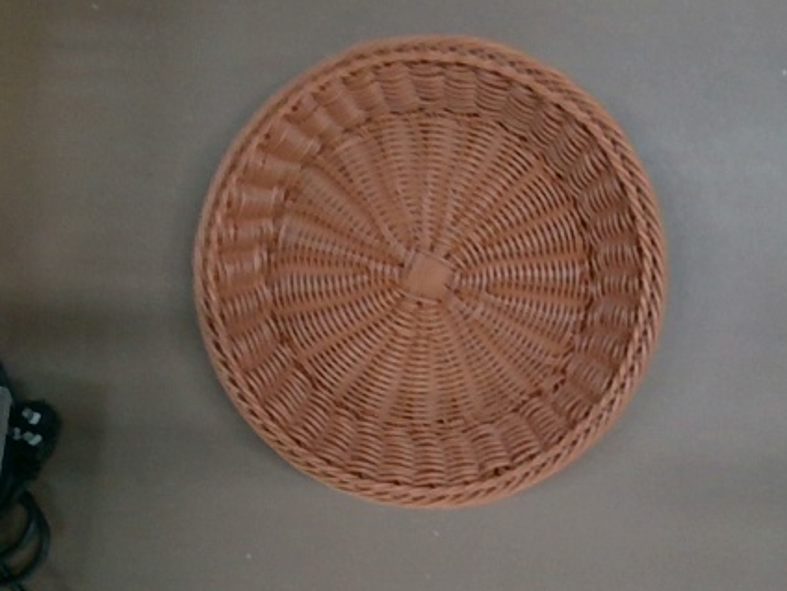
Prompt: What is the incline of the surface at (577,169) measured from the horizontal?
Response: 51 degrees

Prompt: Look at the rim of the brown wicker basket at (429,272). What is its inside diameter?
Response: 274 millimetres

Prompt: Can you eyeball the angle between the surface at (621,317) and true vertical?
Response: 44 degrees

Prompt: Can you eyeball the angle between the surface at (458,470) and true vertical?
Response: 45 degrees

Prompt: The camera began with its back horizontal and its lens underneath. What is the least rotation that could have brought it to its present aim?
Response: 5 degrees

